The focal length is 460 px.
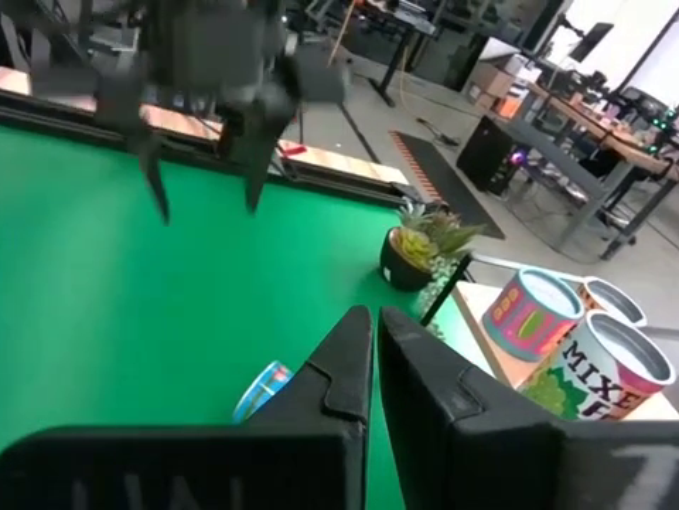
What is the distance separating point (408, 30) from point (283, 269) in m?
4.81

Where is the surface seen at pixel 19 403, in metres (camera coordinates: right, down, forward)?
(-0.247, 0.114, 0.353)

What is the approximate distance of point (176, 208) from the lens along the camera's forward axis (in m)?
0.63

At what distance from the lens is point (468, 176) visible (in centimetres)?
377.3

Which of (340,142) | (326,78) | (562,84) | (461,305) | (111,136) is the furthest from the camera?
(562,84)

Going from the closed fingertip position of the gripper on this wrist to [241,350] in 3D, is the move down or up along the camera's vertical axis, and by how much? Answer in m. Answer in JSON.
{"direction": "down", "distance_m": 0.080}

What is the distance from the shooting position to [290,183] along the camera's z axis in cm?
80.1

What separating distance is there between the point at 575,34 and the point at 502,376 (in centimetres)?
493.8

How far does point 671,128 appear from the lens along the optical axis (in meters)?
3.23

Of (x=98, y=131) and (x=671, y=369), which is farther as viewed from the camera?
(x=98, y=131)

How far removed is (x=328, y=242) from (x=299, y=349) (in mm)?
234

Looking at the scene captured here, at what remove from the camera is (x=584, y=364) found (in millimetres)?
305

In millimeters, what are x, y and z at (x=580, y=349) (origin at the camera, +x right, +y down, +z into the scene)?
(162, 63, 309)

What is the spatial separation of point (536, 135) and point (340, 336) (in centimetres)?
405.2

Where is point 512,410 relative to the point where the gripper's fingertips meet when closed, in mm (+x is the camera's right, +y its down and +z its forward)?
(12, 2, -48)

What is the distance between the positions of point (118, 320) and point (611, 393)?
420 mm

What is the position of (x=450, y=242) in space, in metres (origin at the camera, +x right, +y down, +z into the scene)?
(0.156, -0.017, 0.653)

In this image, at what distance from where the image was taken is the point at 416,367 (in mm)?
74

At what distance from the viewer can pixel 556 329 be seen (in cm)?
37.7

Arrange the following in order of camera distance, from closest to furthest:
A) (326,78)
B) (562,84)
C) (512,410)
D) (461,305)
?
1. (512,410)
2. (326,78)
3. (461,305)
4. (562,84)

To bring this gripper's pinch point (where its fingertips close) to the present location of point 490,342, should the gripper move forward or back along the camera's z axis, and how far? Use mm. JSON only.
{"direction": "forward", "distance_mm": 287}

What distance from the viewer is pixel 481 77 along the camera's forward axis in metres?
4.95

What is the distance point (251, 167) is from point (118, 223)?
0.32 meters

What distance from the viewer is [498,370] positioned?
0.38 metres

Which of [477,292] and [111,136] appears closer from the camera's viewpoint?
[477,292]

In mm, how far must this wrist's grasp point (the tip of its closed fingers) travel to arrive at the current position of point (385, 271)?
569

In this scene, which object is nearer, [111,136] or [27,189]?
[27,189]
